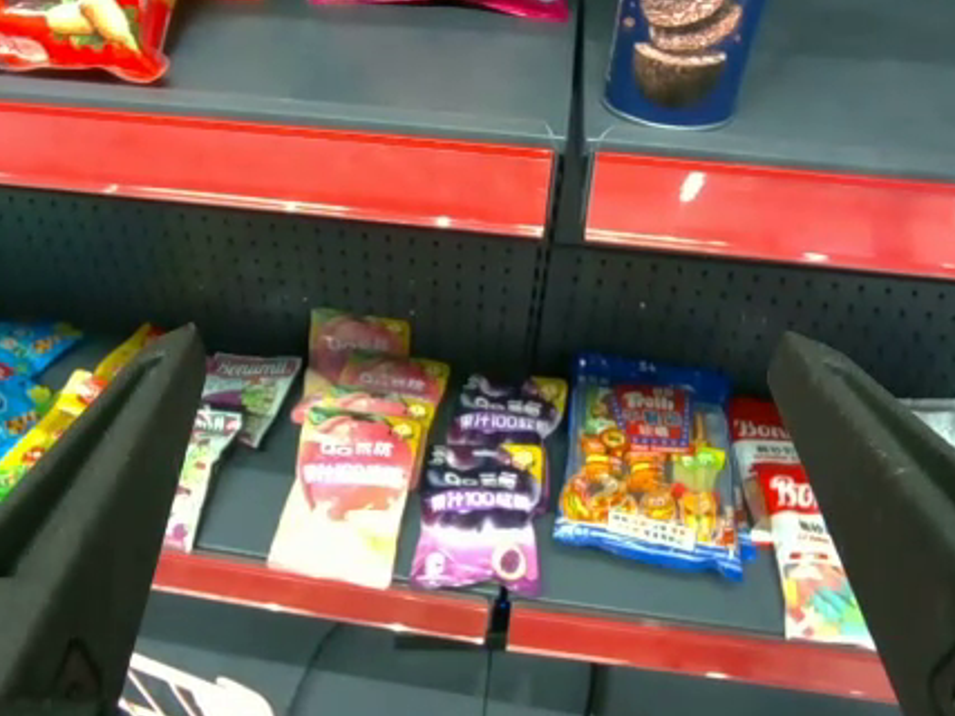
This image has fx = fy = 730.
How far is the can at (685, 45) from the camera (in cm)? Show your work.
Real size ~ 5.9 cm
Opposite edges: (613, 33), (745, 55)
Size in pixels = sqrt((745 - 613)**2 + (55 - 33)**2) = 134 px
Distance from the camera = focal length * real size / size in pixels = 730 * 5.9 / 134 = 32.1 cm
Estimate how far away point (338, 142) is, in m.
0.328
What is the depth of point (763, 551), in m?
0.644
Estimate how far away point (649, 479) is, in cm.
66.0
